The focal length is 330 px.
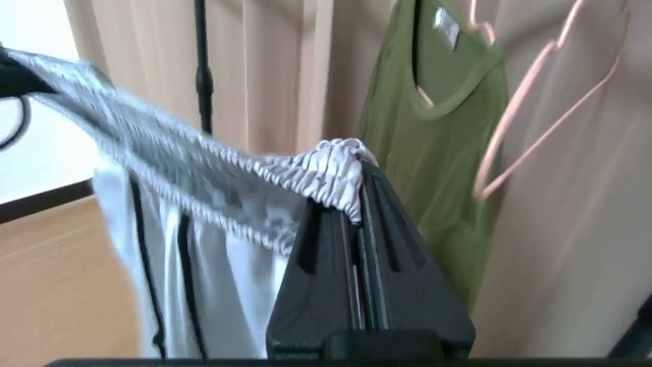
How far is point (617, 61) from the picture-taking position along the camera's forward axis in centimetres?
38.0

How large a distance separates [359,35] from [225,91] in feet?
1.279

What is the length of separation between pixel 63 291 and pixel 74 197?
0.663 metres

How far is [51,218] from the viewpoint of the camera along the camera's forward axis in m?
1.477

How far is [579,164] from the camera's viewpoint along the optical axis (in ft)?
1.457

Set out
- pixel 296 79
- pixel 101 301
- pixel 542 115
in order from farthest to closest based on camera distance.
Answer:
pixel 101 301
pixel 296 79
pixel 542 115

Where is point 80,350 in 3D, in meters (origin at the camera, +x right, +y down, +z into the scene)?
(-0.727, 0.495, 0.962)

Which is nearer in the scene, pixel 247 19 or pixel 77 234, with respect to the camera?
pixel 247 19

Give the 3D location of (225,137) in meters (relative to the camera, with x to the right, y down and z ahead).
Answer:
(-0.260, -0.123, 0.860)

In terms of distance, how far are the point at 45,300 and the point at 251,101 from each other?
1.036 m

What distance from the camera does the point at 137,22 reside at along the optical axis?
30.77 inches

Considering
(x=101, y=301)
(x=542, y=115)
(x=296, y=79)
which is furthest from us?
(x=101, y=301)

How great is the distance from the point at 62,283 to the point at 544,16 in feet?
5.087

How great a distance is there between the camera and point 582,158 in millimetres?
440

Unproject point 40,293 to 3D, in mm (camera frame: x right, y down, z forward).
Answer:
(-999, 383, 1133)

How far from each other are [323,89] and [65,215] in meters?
1.507

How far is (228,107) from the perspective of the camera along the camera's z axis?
82.1cm

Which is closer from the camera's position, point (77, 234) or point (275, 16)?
point (275, 16)

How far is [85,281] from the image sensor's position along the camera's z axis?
1.181m

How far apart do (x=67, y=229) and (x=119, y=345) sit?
72.7cm

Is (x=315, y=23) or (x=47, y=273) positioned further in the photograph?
(x=47, y=273)

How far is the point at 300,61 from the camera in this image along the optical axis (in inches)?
25.06

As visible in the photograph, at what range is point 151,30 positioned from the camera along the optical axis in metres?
0.786
